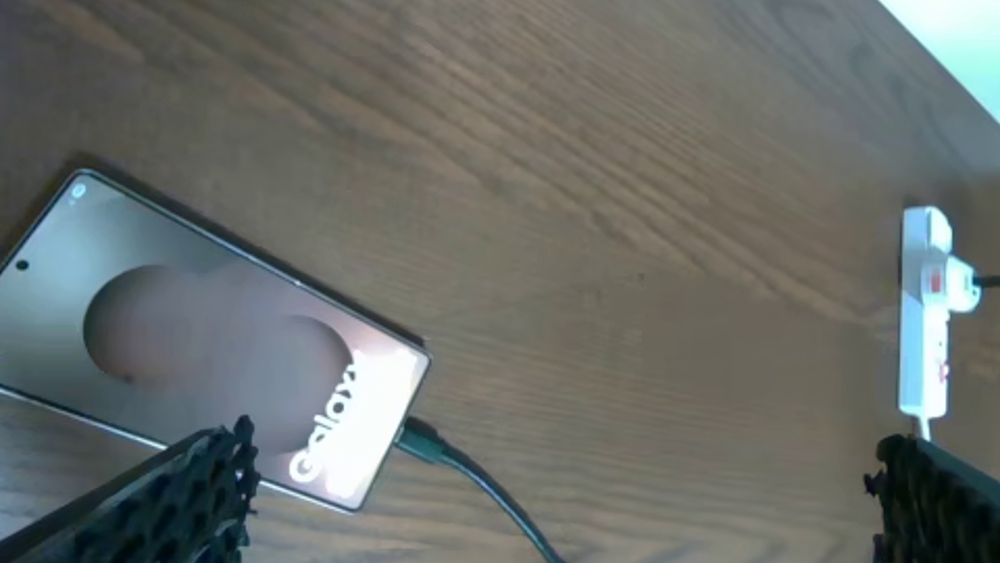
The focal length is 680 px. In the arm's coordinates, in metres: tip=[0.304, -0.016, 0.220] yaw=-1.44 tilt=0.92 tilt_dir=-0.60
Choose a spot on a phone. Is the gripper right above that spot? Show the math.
Phone: pixel (138, 324)
Going straight down, the gripper lands at: (196, 392)
Error right in the picture ≈ -0.022 m
Error up in the picture ≈ 0.026 m
Picture right, in the arm's axes = (cos(yaw), sin(yaw)) = (cos(-1.44), sin(-1.44)) = (0.130, -0.991)
Picture up, in the arm's axes = (-sin(yaw), cos(yaw)) = (0.991, 0.130)
Move = error right * picture right + error up * picture up = -0.022 * (0.130, -0.991) + 0.026 * (0.991, 0.130) = (0.023, 0.025) m
Target = tip + move = (0.304, -0.016) + (0.023, 0.025) = (0.327, 0.009) m
Length of the move = sqrt(0.023^2 + 0.025^2) = 0.034 m
Lined up (within 0.02 m)? 0.034 >= 0.02, so no
